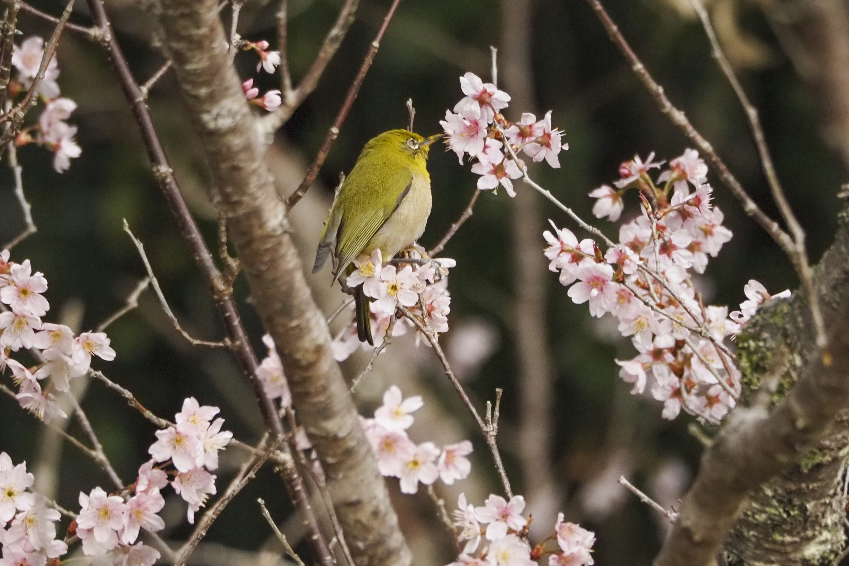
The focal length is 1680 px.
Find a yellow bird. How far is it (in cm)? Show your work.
Location: (378, 208)
Opposite edges: (357, 334), (410, 131)
Span in pixels = √((410 - 357)² + (334 - 131)²) = 210 px
Actual span ≈ 11.5 cm
Depth = focal length × actual span / span in pixels = 1680 × 11.5 / 210 = 92.0 cm
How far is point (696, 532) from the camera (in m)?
0.549
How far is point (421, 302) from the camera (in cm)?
75.9
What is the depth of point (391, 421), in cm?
69.5
